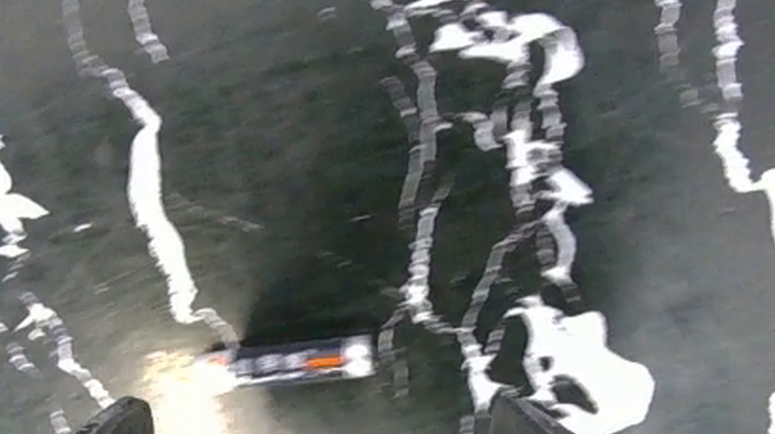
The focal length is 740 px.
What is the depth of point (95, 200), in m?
0.184
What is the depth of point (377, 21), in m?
0.168
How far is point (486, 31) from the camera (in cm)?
16.5
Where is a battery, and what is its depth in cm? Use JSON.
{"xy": [327, 359], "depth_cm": 17.4}
